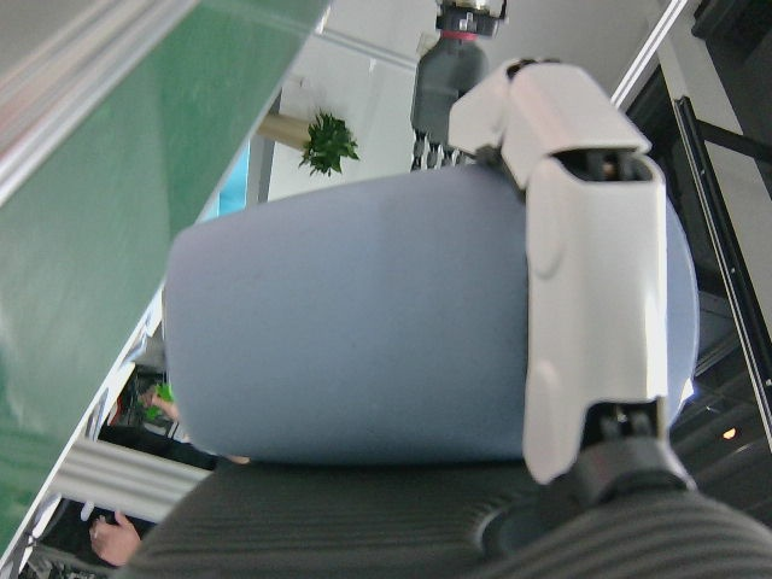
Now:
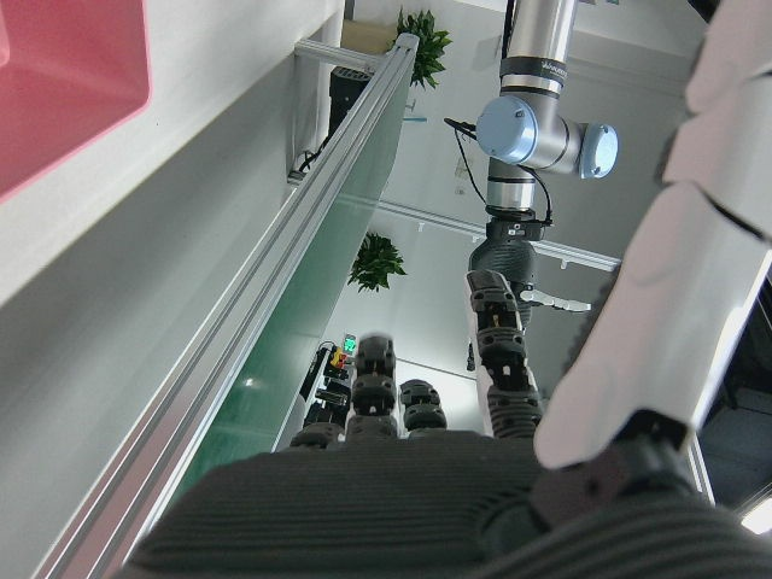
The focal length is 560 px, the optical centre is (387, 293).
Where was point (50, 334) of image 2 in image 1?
out of view
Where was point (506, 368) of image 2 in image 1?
moved
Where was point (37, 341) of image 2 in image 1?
out of view
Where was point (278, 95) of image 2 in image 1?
out of view
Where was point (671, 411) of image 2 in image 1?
on the gripper
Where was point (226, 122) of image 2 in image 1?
out of view
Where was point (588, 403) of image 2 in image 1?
on the gripper
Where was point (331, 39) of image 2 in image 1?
out of view
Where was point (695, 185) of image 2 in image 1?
moved
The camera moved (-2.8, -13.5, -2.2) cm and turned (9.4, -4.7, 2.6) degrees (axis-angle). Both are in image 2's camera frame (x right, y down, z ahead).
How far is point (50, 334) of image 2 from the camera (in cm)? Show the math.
Match in image 1: out of view, so can't triangulate
Depth ≈ 51.4 cm
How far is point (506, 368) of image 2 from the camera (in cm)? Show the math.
Match in image 1: it moved, so can't triangulate
Depth ≈ 20.2 cm
